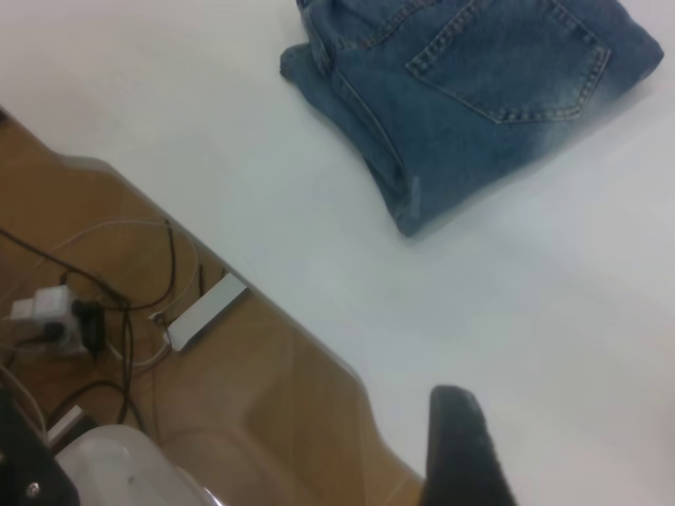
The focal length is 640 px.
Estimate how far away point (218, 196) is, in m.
0.55
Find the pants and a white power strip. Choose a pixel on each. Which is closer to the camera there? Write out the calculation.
Pants: pixel (474, 95), depth ≈ 50.1 cm
White power strip: pixel (205, 312), depth ≈ 155.6 cm
Compare the depths: 50.1 < 155.6
Answer: pants
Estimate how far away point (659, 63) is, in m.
0.52
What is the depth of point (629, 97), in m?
0.54
